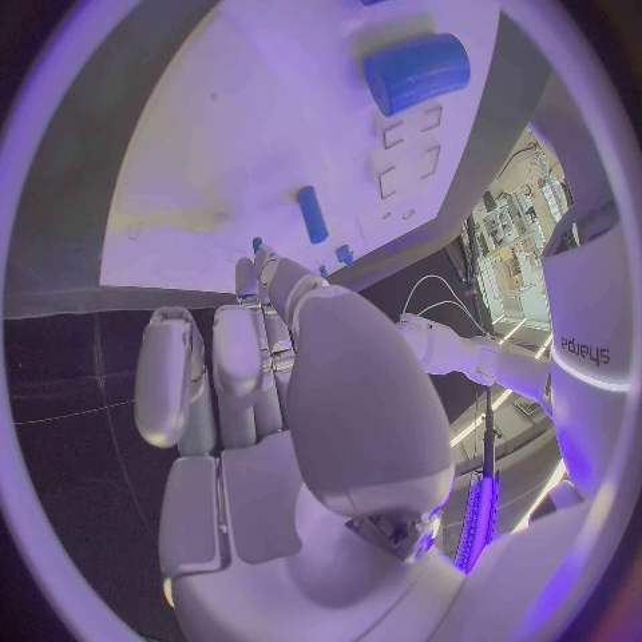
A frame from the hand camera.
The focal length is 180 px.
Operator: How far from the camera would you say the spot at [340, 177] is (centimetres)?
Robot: 15.7 centimetres.
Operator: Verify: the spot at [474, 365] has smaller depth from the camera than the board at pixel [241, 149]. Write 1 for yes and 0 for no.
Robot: 0
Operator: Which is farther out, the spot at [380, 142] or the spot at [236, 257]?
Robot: The spot at [236, 257].
